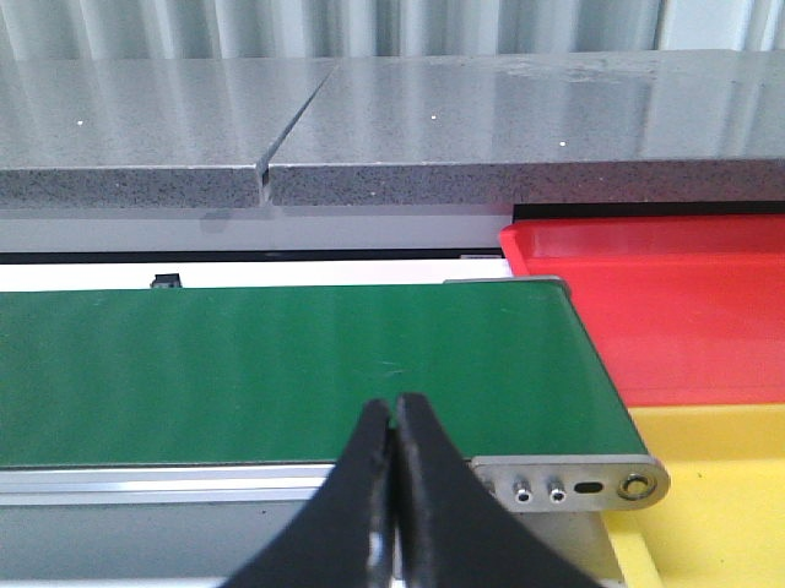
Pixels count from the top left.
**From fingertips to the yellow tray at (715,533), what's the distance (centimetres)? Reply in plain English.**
Straight-line range from the fingertips to the yellow tray at (715,533): 25.6 cm.

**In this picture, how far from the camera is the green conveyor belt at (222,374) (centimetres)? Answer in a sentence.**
The camera is separated from the green conveyor belt at (222,374) by 30.7 cm.

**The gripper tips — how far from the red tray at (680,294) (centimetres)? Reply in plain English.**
Straight-line range from the fingertips to the red tray at (680,294): 44.8 cm.

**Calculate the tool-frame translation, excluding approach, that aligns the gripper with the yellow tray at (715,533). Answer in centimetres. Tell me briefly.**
Shift 15.5 cm right and 15.0 cm down.

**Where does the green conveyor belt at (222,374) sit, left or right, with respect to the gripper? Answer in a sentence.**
In the photo, the green conveyor belt at (222,374) is found to the left of the gripper.

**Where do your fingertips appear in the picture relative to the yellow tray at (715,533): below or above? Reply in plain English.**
In the picture, the fingertips are above the yellow tray at (715,533).

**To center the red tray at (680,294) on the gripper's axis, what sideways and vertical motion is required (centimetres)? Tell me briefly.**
You'd move 23.2 cm right and 11.5 cm down.

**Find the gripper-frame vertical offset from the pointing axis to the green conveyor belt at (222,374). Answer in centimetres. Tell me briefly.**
It's 8.2 cm down in the gripper's frame.

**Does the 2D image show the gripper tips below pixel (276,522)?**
No.

